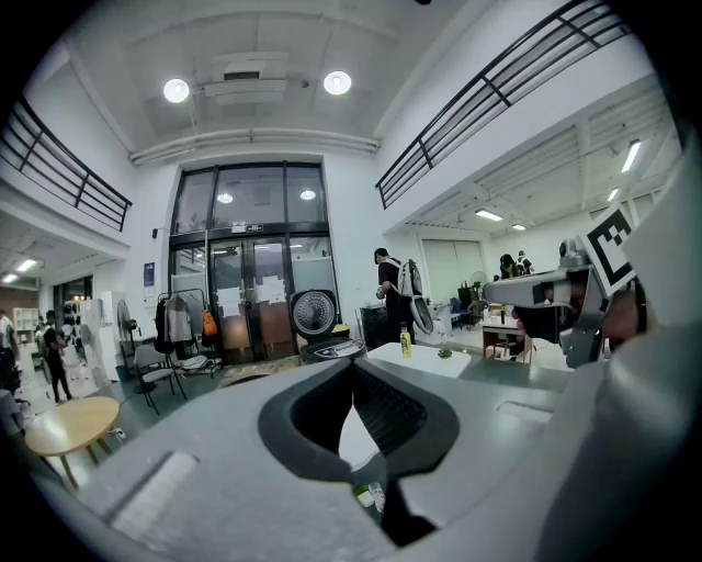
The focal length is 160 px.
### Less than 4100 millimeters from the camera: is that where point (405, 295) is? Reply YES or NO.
YES

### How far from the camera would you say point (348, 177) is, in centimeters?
359.1 centimeters

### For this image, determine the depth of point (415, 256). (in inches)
154.9 inches

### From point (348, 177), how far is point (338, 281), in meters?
2.504 meters

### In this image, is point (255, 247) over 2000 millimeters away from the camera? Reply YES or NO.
YES

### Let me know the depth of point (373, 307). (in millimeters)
2697 millimeters

